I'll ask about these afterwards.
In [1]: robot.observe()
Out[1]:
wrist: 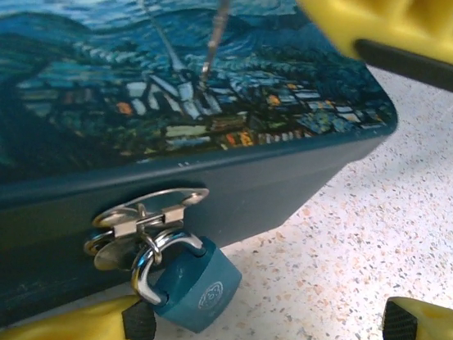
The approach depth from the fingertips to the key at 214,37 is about 2.3 cm.
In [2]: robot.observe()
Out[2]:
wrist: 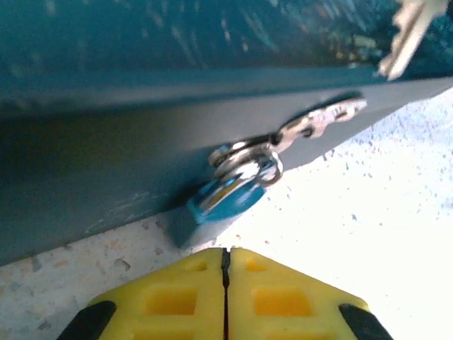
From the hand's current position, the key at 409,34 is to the right.
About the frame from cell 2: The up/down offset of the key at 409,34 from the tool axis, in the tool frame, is 6.3 cm up.
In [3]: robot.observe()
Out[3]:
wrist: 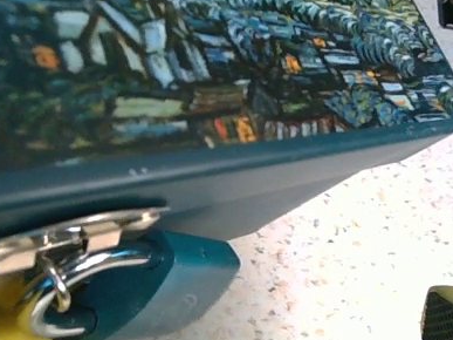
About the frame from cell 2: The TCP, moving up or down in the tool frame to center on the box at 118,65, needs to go 6.3 cm up.
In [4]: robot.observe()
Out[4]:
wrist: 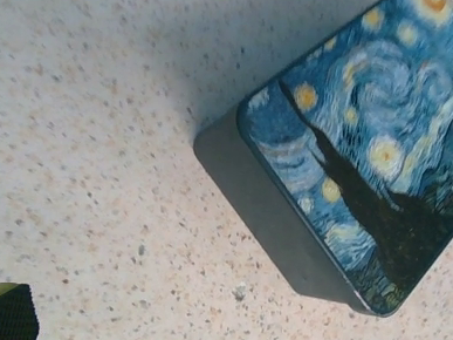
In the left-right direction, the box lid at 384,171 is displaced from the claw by 6.7 cm to the right.
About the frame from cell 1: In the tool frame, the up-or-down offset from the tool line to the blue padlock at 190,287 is 0.9 cm up.
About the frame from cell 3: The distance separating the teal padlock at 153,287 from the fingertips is 2.7 cm.
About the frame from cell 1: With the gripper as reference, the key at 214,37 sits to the left.
